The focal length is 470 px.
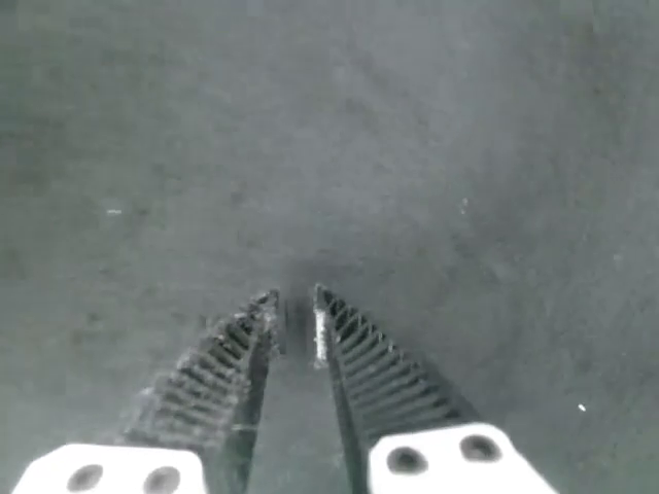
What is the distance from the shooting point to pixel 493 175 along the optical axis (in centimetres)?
13.5

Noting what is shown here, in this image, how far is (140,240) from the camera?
0.419 feet

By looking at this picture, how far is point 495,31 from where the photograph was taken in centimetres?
12.8

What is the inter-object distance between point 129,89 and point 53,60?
0.77 inches

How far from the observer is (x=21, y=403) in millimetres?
132

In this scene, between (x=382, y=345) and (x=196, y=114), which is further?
(x=196, y=114)

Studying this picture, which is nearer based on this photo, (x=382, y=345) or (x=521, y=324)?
(x=382, y=345)

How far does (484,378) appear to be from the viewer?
145mm

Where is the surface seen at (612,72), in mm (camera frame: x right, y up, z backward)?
(82, 48, -133)

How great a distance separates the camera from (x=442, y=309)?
14.0 cm

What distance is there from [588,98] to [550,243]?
0.04 metres

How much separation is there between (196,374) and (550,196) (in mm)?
109

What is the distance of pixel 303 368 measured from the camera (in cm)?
13.9

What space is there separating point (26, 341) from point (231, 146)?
0.08m

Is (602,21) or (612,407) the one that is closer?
(602,21)

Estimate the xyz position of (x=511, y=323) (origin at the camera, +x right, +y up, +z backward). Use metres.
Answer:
(0.057, -0.025, -0.143)

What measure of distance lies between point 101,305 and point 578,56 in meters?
0.15

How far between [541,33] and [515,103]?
2.0cm

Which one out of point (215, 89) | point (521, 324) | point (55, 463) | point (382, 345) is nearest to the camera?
point (55, 463)

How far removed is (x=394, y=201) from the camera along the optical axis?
13.3cm

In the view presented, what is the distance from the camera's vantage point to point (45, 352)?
0.13 m

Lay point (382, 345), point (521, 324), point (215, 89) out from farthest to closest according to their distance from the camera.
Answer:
point (521, 324) > point (215, 89) > point (382, 345)

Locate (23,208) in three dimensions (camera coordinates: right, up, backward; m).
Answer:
(-0.079, 0.008, -0.123)
